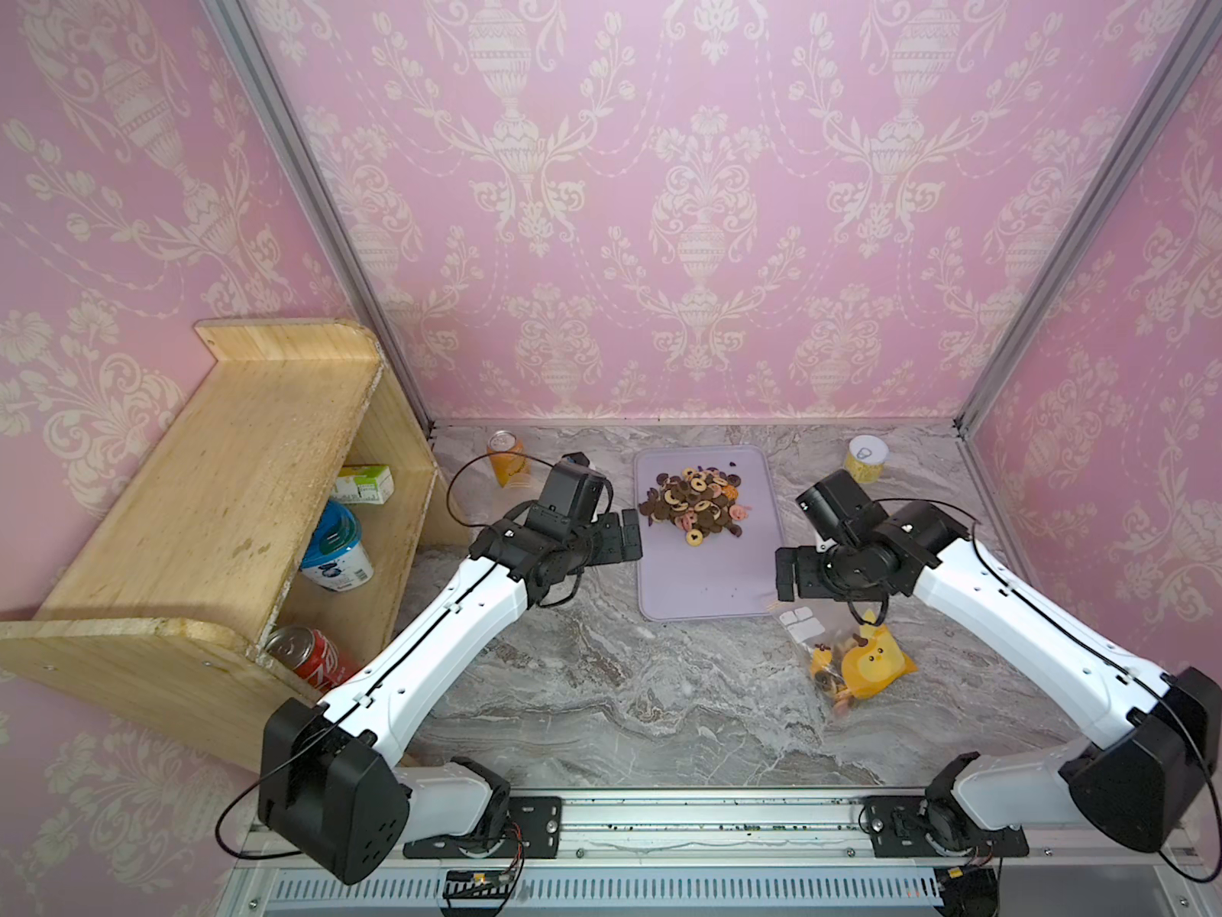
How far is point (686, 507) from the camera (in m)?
1.058
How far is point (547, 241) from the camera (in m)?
0.949
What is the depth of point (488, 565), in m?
0.534
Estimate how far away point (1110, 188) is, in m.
0.841
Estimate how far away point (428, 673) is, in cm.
45.2
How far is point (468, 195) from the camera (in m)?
0.891
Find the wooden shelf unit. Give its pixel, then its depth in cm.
(294, 486), 58.3 cm
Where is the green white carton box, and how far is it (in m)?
(369, 484), 0.794 m
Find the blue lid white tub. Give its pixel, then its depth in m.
(334, 560), 0.684 m
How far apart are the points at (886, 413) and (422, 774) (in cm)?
109.4
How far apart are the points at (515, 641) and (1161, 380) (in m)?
1.029
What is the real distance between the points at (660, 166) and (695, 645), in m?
0.747
